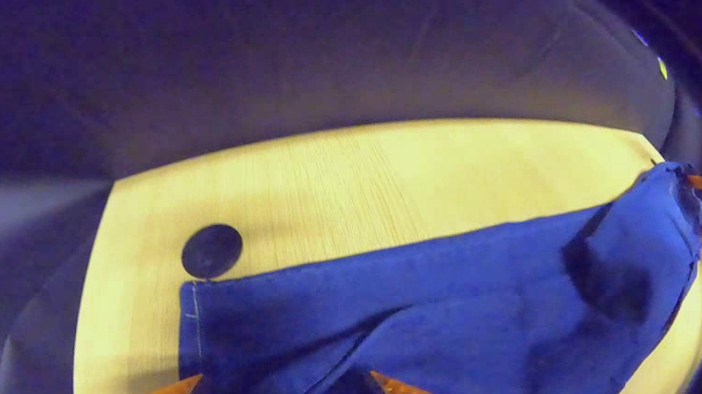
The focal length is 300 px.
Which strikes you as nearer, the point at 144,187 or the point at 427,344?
the point at 427,344

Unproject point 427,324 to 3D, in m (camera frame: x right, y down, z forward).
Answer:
(0.060, 0.101, 0.194)

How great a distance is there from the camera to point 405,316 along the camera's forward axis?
195 millimetres

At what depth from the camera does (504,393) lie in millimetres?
151

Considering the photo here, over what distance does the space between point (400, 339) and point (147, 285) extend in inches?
8.93

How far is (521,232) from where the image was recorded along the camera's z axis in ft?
0.818

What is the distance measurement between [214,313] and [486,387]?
0.221m

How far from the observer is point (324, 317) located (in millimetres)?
196

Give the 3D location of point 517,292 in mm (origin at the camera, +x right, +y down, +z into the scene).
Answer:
(147, 81, 214)

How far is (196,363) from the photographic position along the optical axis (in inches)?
6.46

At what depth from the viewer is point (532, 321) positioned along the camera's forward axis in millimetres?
193

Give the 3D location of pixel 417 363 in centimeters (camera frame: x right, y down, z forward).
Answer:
(5.3, 12.6, 17.2)

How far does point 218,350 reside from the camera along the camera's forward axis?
17.4 centimetres

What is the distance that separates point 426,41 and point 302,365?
0.342m

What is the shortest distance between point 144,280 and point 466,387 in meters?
0.294

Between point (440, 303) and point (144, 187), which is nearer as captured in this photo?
point (440, 303)

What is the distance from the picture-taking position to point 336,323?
0.635 ft

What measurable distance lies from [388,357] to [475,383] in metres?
0.072

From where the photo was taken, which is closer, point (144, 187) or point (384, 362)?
point (384, 362)

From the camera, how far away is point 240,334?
0.185 metres

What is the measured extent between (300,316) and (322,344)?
0.029 metres
